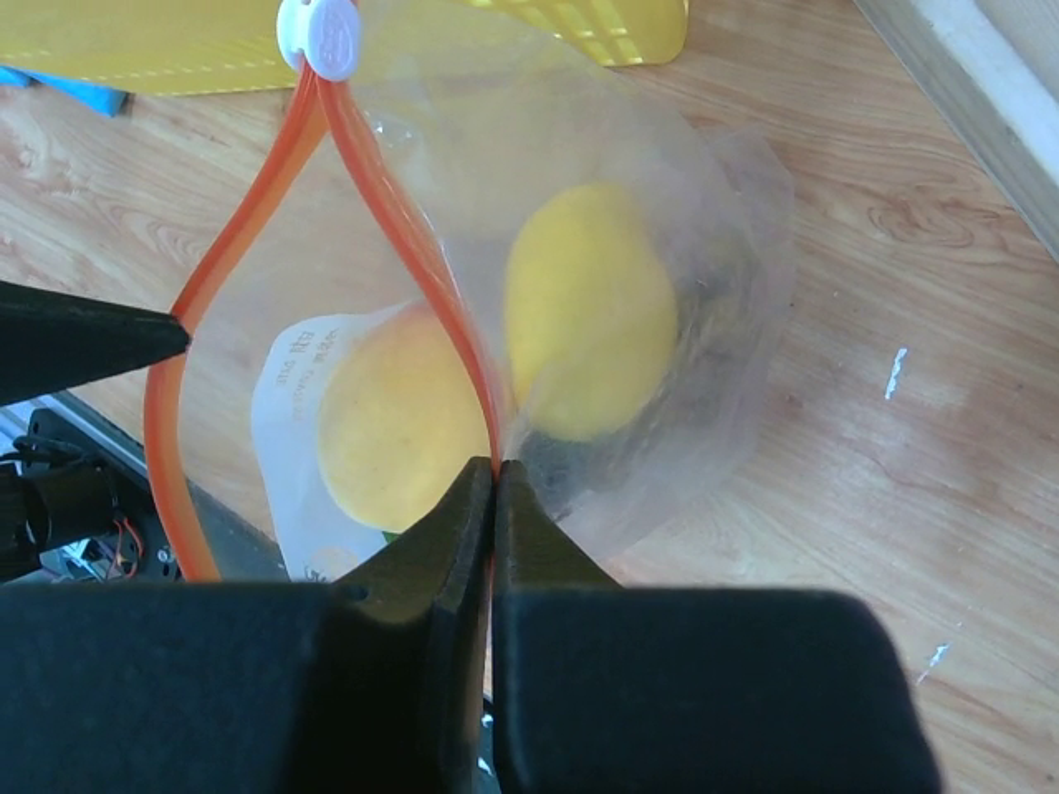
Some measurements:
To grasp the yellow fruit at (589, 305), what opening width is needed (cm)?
6 cm.
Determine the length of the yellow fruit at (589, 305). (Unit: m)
0.10 m.
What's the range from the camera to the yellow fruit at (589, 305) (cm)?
23 cm.
